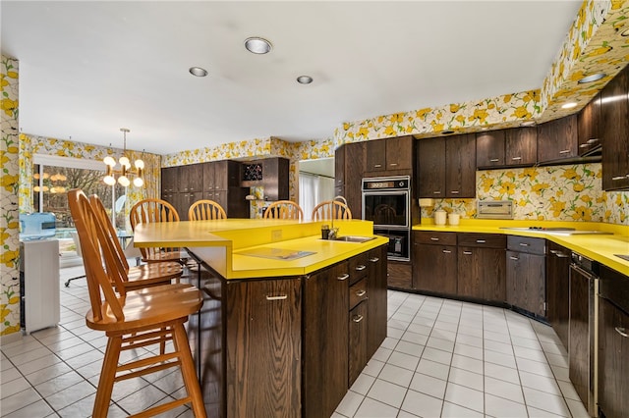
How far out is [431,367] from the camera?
202 centimetres

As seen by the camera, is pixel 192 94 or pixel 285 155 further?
pixel 285 155

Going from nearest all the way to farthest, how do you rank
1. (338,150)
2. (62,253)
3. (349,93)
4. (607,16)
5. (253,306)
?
(253,306), (607,16), (349,93), (338,150), (62,253)

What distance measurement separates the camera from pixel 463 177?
11.9 ft

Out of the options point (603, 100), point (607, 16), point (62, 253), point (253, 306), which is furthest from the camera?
point (62, 253)

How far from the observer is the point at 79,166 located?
18.5 ft

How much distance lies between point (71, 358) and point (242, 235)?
1704 mm

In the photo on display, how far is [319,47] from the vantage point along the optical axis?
2.28 meters

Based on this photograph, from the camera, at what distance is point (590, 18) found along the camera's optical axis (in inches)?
65.4

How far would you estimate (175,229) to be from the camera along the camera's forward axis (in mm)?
1860

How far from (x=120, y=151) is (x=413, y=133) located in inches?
244

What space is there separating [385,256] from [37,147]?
6395 mm

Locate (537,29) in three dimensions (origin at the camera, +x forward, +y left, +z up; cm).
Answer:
(206, -162, 130)

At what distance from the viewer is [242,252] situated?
5.32 ft

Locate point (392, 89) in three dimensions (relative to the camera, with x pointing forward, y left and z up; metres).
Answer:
(3.09, -0.85, 1.30)

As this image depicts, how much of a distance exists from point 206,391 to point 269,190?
4.34 m

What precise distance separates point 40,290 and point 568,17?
15.5 feet

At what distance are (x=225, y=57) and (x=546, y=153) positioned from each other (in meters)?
3.46

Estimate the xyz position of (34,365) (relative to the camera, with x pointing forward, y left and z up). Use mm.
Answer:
(2016, 1989, -1115)

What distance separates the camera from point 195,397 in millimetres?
1327

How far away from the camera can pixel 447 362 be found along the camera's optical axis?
2074mm

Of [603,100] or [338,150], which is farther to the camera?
[338,150]

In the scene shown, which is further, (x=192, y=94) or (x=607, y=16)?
(x=192, y=94)
